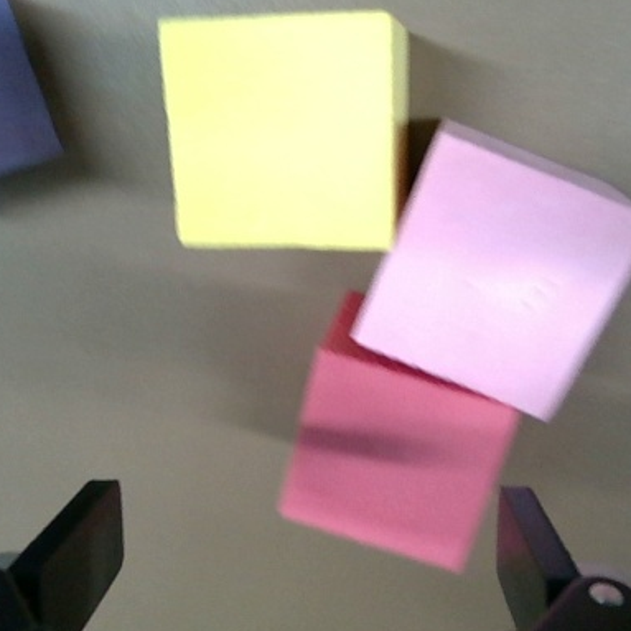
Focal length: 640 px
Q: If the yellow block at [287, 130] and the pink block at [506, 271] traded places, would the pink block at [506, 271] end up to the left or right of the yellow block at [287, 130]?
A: Left
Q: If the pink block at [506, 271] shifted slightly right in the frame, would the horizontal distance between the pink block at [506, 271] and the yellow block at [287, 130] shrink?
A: No
